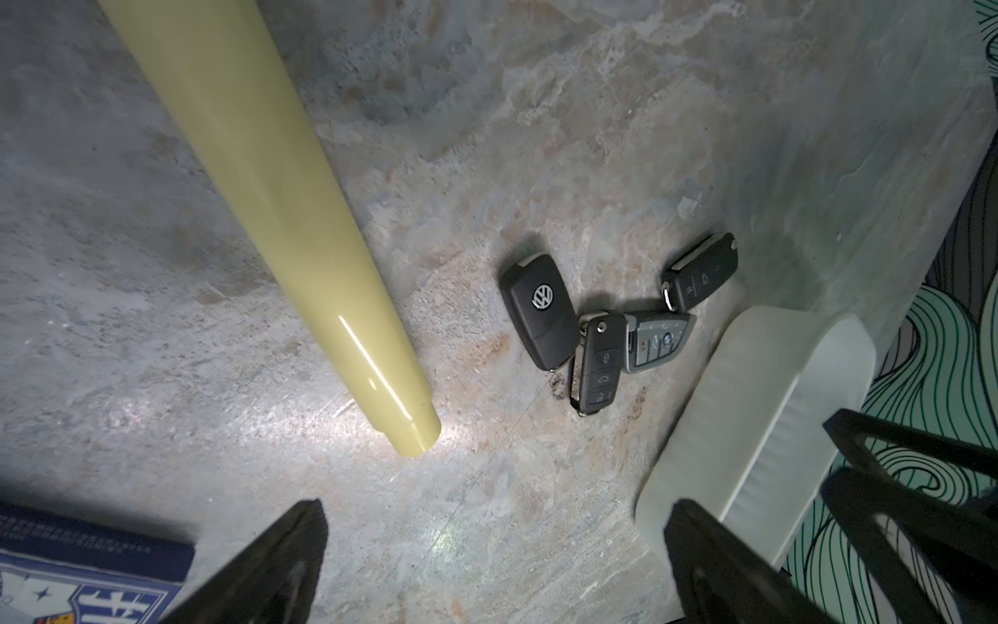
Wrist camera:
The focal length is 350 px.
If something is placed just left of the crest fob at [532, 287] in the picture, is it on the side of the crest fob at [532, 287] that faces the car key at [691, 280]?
no

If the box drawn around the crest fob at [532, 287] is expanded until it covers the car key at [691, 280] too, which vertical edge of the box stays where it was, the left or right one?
left

